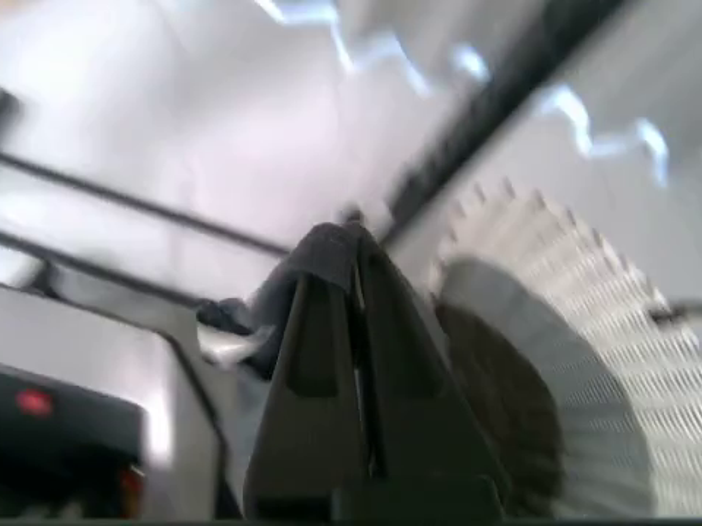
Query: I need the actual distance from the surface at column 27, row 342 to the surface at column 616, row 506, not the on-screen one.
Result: 29.5 inches.
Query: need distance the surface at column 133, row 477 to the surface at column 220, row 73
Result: 29.9 inches.
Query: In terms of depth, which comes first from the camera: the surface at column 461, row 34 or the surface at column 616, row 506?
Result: The surface at column 616, row 506.
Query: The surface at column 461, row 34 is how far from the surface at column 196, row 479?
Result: 34.2 inches.
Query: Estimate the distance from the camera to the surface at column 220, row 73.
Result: 37.1 inches.
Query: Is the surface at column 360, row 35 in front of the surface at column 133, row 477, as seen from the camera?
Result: No.
